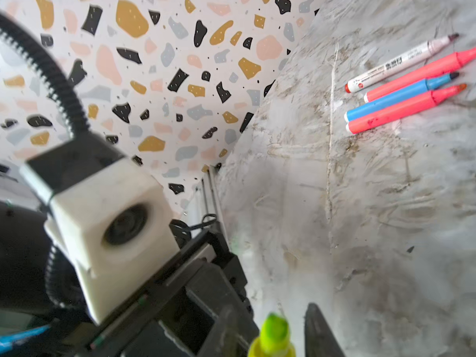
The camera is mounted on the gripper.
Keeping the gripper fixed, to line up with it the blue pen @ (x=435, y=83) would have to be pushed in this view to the left.
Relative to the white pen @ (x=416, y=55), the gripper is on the left.
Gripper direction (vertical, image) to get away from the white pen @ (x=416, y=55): down.
